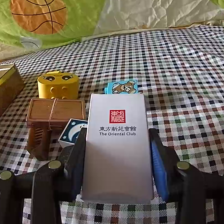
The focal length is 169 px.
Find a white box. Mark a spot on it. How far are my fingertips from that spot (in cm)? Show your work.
Where the fingertips would meet: pixel (118, 135), depth ≈ 12.9 cm
White box: pixel (117, 146), depth ≈ 9.9 cm
Ahead = object depth − fingertip depth = 9.9 − 12.9 = -3.0 cm
Right of the fingertips ≈ -0.1 cm
Down from the fingertips ≈ -0.1 cm
Total distance = √(ahead² + right² + down²) = √((-3.0)² + (-0.1)² + (-0.1)²) = 3.0 cm
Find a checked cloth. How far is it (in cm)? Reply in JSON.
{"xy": [211, 106], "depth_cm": 19.4}
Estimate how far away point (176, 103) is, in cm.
21.2
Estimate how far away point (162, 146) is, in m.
0.092
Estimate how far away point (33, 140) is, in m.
0.174
